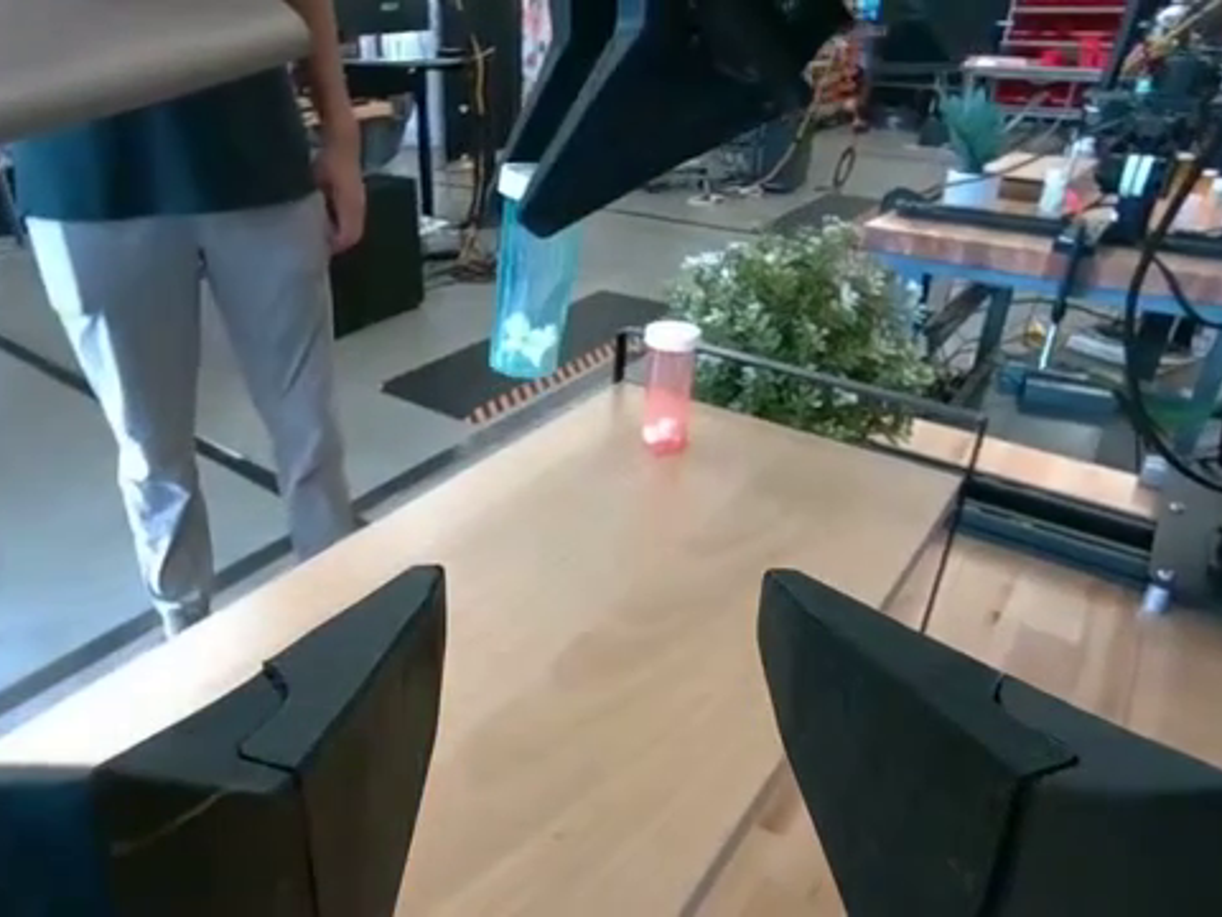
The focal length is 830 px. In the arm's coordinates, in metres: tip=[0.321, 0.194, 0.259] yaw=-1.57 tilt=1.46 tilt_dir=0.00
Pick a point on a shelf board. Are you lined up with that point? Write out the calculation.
Shelf board: at (563, 561)
Going straight down, the gripper lands: below the image
Error right in the image ~ -0.003 m
Error up in the image ~ 0.194 m
Image right, in the arm's axes = (cos(yaw), sin(yaw)) = (cos(-1.57), sin(-1.57)) = (0.001, -1.000)
Image up, in the arm's axes = (-sin(yaw), cos(yaw)) = (1.000, 0.001)
Move = error right * image right + error up * image up = -0.003 * (0.001, -1.000) + 0.194 * (1.000, 0.001) = (0.194, 0.003) m
Goal = tip + move = (0.321, 0.194) + (0.194, 0.003) = (0.515, 0.197) m
Length of the move = sqrt(0.194**2 + 0.003**2) = 0.194 m
Lined up (within 0.02 m)? 0.194 >= 0.02, so no
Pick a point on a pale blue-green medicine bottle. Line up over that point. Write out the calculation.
Pale blue-green medicine bottle: at (525, 276)
Going straight down, the gripper lands: below the image
Error right in the image ~ -0.015 m
Error up in the image ~ 0.148 m
Image right, in the arm's axes = (cos(yaw), sin(yaw)) = (cos(-1.57), sin(-1.57)) = (0.001, -1.000)
Image up, in the arm's axes = (-sin(yaw), cos(yaw)) = (1.000, 0.001)
Move = error right * image right + error up * image up = -0.015 * (0.001, -1.000) + 0.148 * (1.000, 0.001) = (0.148, 0.015) m
Goal = tip + move = (0.321, 0.194) + (0.148, 0.015) = (0.469, 0.209) m
Length of the move = sqrt(0.148**2 + 0.015**2) = 0.149 m
Lined up before the move (within 0.02 m)? 0.149 >= 0.02, so no
